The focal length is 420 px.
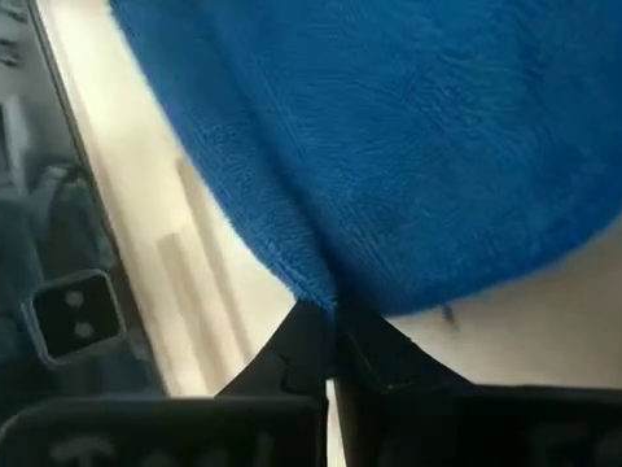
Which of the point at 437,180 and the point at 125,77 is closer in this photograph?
the point at 437,180

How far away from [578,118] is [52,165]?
0.922 feet

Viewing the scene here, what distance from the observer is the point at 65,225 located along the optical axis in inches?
9.98

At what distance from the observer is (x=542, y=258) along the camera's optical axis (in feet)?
0.279

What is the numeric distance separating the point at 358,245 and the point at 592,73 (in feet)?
0.192

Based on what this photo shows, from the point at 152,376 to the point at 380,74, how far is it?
234mm

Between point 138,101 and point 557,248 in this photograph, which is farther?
point 138,101

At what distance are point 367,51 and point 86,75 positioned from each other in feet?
0.618

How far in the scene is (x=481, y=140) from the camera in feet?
0.290

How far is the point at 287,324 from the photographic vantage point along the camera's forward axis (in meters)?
0.085

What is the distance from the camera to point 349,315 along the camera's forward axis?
89 mm

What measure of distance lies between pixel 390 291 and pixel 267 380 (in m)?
0.054

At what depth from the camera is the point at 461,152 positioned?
0.301ft

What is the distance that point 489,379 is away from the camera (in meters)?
0.099

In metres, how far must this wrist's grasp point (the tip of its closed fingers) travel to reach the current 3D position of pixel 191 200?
0.090

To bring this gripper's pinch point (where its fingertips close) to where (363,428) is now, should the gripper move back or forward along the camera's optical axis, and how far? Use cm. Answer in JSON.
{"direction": "back", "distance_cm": 3.9}

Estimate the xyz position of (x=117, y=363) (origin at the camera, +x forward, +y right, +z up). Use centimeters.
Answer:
(24.6, -11.7, -7.9)

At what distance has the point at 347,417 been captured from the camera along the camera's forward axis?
0.080 meters

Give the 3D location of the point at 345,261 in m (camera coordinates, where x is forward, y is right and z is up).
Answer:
(0.111, 0.009, -0.007)

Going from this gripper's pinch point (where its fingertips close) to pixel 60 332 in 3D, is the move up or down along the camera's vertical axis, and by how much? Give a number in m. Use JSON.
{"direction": "down", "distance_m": 0.035}

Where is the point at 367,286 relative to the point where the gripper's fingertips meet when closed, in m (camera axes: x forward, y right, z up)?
(0.000, 0.012, 0.006)

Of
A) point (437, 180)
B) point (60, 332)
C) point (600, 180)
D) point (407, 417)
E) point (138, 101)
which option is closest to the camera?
point (407, 417)

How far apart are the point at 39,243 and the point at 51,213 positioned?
2.0 centimetres

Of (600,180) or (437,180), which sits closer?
(600,180)

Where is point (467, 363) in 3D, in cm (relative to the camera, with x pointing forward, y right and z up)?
(10.2, 3.6, -3.1)

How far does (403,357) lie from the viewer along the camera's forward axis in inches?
2.81

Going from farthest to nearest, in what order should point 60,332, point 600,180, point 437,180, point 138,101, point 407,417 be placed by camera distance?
point 60,332 → point 138,101 → point 437,180 → point 600,180 → point 407,417
